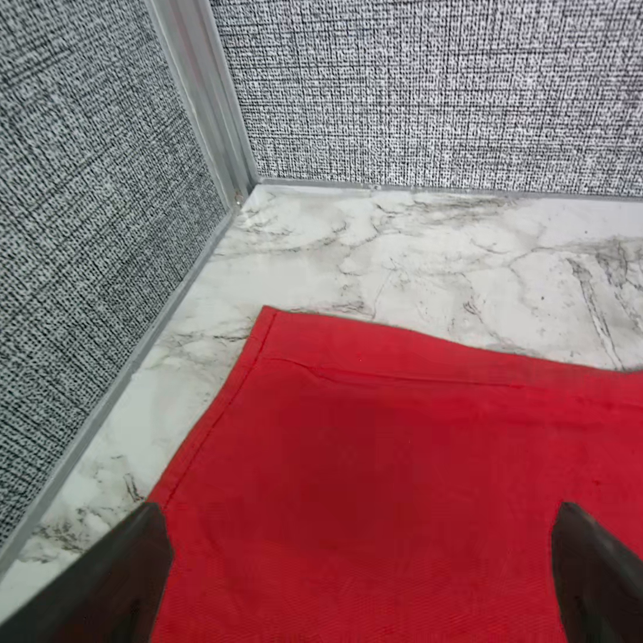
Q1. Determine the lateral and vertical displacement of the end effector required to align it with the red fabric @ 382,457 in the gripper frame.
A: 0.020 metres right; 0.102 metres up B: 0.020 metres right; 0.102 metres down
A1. B

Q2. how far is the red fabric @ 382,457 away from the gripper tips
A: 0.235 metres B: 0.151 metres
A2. B

